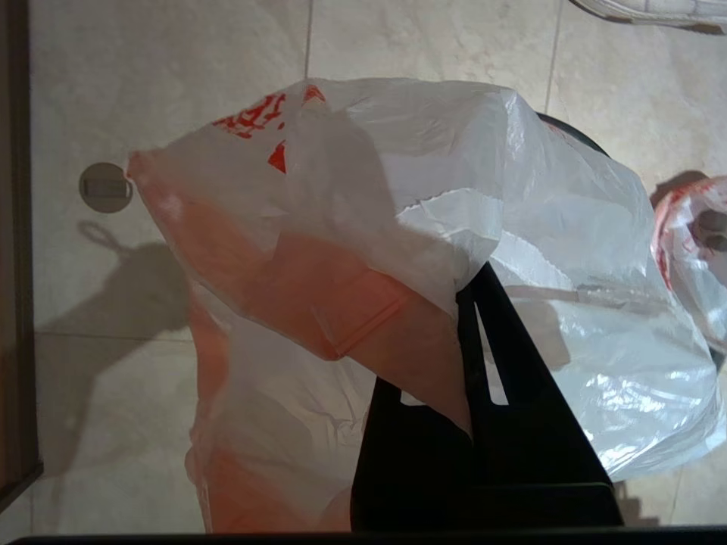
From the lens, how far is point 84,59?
0.568 m

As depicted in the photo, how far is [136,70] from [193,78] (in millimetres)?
61

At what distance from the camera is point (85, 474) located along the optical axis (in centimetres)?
65.9

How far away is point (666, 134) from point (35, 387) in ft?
2.876

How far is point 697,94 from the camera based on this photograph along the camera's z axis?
0.630 metres

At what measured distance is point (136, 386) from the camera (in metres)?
0.644

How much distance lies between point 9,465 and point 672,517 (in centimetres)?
93.6

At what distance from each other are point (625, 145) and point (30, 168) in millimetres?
726

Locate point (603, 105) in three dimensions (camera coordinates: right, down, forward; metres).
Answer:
(0.312, -0.217, 0.619)

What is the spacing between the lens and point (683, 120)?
634mm

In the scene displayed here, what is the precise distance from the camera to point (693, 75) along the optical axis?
625 millimetres

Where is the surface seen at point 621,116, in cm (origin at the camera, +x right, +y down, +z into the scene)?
(33.8, -20.5, 62.3)

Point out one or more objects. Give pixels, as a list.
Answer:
- bin (572, 131)

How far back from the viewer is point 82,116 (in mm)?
580

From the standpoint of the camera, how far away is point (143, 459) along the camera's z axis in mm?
660

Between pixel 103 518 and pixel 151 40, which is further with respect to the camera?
pixel 103 518
